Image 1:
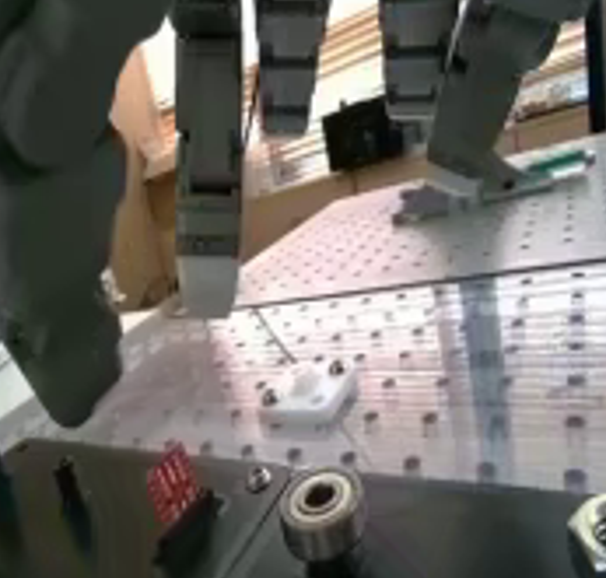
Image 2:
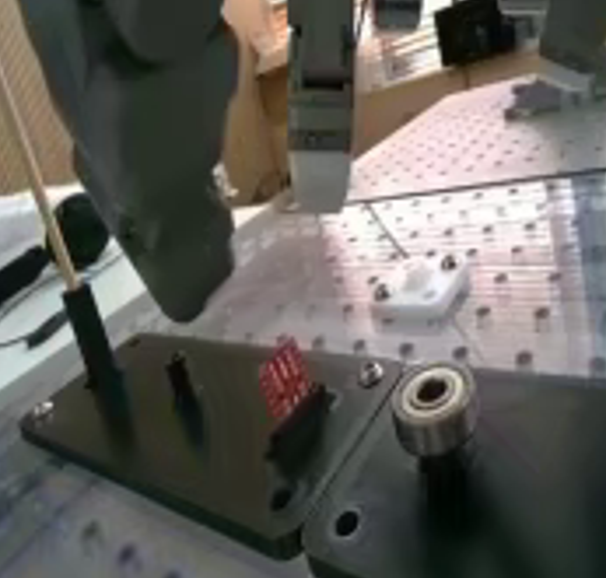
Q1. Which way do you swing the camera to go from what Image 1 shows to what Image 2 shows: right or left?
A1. Left.

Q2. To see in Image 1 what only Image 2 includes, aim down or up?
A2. Down.

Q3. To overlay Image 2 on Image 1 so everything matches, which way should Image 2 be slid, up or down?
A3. Down.

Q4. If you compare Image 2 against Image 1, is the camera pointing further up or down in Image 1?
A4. Up.

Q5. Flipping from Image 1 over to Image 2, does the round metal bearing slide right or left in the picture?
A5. Right.

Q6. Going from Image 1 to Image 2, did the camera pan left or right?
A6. Left.

